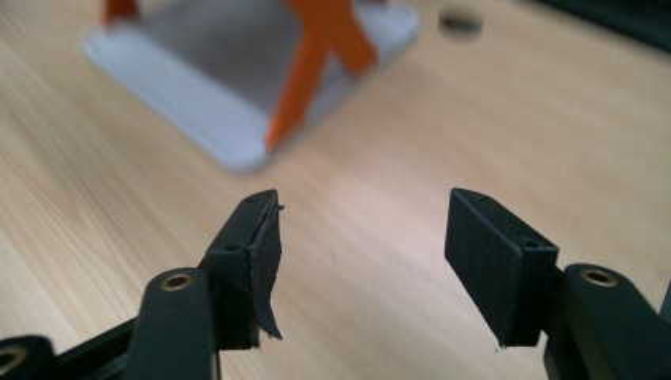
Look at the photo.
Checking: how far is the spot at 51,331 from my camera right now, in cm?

20.3

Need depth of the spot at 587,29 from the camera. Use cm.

37.2

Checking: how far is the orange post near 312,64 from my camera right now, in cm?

24.0

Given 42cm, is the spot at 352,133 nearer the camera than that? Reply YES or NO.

YES

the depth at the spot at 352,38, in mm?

265

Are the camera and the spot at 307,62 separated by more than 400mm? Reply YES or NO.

NO

